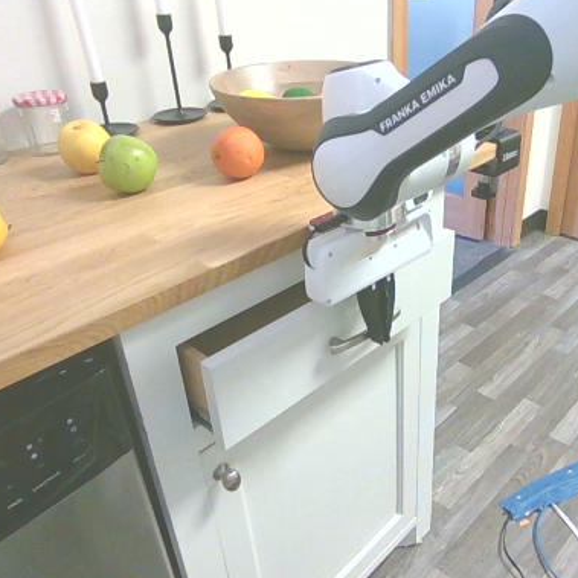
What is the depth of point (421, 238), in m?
0.773
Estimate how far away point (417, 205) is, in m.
0.726
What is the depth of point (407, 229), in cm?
75.4
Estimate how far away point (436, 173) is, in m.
0.579
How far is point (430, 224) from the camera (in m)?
0.774
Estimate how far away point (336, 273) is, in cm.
68.1
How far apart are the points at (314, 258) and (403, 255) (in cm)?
13.8
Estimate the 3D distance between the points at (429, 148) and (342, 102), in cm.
17.9
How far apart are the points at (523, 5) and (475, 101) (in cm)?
7.2
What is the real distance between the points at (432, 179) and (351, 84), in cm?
13.5
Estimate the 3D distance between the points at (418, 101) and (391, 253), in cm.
29.0
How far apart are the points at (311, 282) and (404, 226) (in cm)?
14.7
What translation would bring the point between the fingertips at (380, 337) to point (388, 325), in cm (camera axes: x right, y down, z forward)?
1.0, -1.7, -1.2
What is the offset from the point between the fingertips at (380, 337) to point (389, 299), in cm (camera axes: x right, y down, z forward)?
1.2, -5.2, -2.3
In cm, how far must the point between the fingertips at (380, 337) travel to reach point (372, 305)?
6.4
